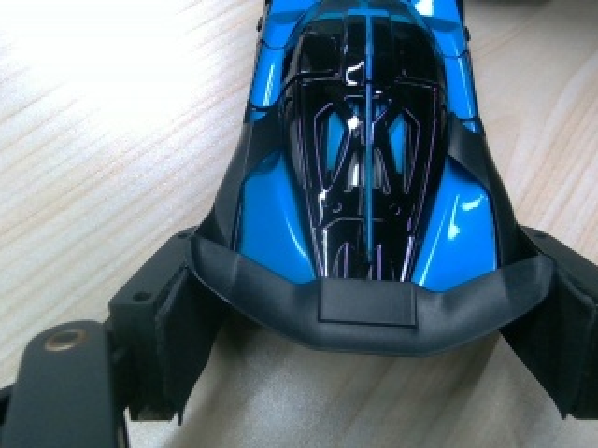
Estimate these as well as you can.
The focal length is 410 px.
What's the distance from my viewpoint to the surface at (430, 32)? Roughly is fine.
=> 104 mm
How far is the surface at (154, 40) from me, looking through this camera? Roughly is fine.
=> 162 mm
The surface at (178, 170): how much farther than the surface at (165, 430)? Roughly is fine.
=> 39 mm
